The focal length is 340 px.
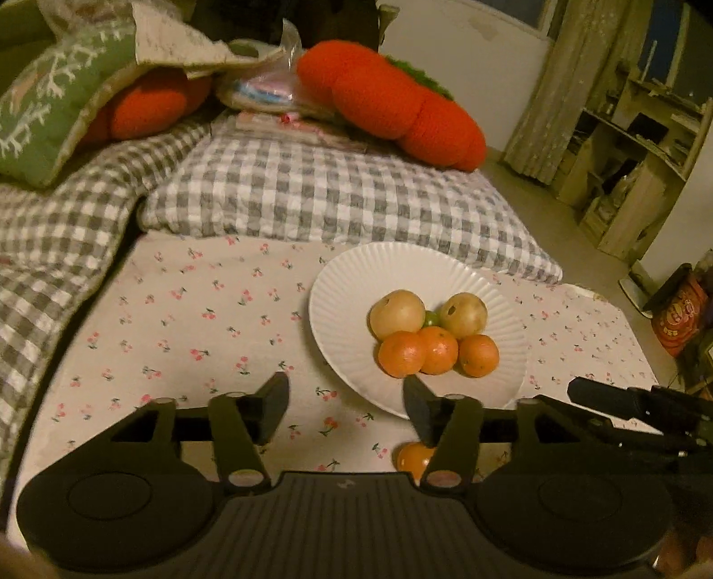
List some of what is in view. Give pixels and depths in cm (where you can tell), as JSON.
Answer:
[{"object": "white ribbed plate", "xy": [347, 289], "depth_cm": 31.5}, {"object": "orange bag", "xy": [680, 320]}, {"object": "small green fruit", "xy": [430, 318], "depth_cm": 31.1}]

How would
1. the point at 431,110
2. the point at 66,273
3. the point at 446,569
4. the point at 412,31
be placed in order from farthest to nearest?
the point at 412,31
the point at 431,110
the point at 66,273
the point at 446,569

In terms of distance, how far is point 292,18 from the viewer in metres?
0.769

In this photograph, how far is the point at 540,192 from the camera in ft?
6.554

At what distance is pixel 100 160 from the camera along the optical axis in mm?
325

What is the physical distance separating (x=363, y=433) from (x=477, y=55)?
235.4cm

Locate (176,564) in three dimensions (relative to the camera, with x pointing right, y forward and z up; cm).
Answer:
(-2.7, 3.2, -4.1)

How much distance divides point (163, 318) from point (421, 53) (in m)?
2.223

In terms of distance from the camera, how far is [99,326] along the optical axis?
25.1 centimetres

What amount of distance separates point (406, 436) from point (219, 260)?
26.2 cm

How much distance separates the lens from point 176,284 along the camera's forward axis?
1.014 feet

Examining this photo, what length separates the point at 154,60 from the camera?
325 mm

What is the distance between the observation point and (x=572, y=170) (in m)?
1.838

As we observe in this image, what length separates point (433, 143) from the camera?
457 mm

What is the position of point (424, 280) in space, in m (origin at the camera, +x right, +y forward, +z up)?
(0.073, 0.359, 0.010)

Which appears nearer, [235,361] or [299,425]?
[299,425]

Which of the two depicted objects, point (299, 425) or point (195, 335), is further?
point (195, 335)

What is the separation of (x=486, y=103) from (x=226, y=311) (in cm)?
234.4
